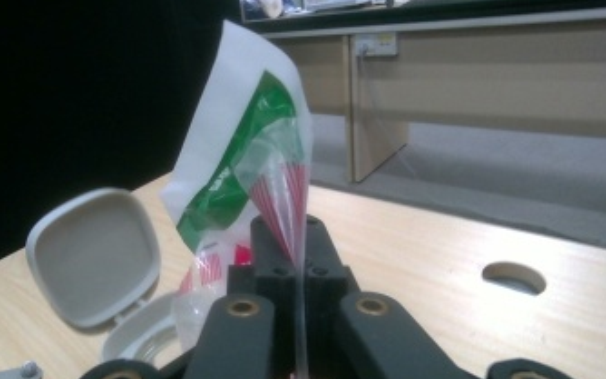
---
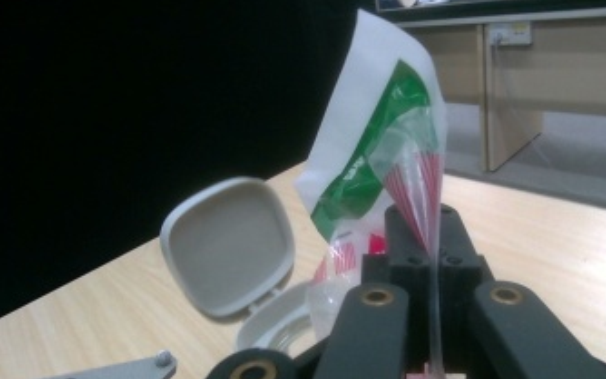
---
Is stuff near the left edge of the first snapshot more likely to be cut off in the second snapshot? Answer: no
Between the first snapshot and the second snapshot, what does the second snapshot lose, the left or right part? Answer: right
